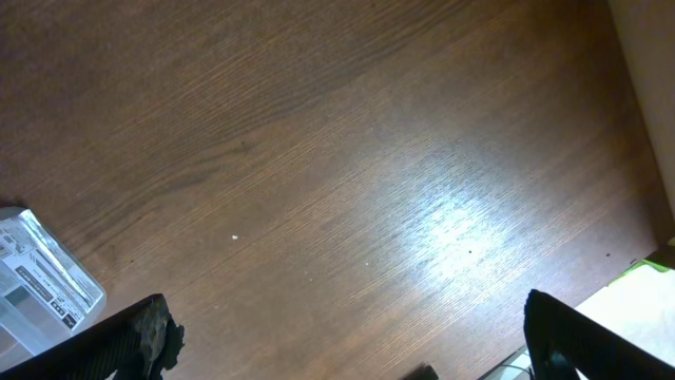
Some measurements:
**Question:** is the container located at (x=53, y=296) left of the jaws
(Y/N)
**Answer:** Y

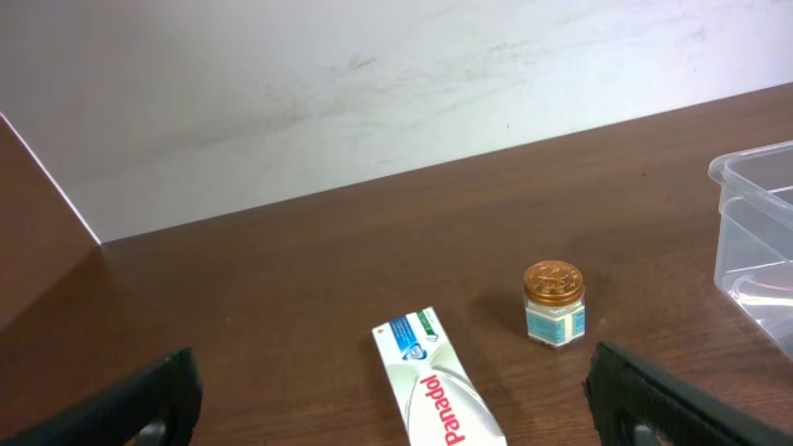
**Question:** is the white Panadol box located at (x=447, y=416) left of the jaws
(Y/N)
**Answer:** N

